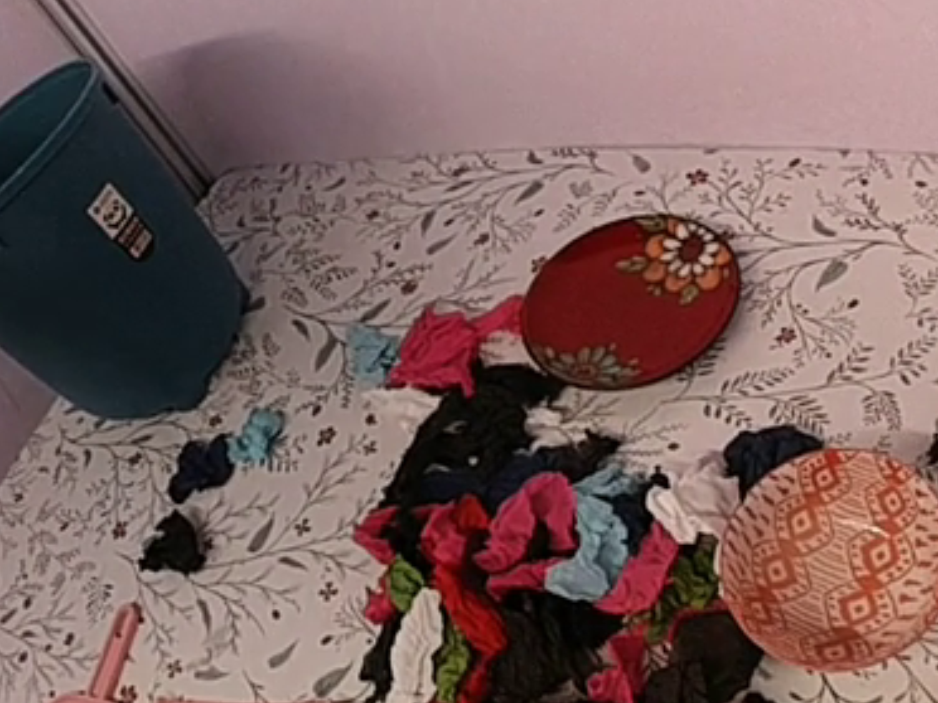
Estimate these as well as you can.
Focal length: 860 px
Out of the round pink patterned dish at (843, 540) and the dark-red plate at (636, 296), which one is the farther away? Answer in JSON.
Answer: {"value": "dark-red plate"}
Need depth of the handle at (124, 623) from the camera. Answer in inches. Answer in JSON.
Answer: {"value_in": 24.9}
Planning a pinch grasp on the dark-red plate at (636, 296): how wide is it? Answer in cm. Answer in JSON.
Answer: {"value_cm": 15.7}
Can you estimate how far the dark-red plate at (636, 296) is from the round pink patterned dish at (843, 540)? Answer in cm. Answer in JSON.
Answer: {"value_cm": 24.0}
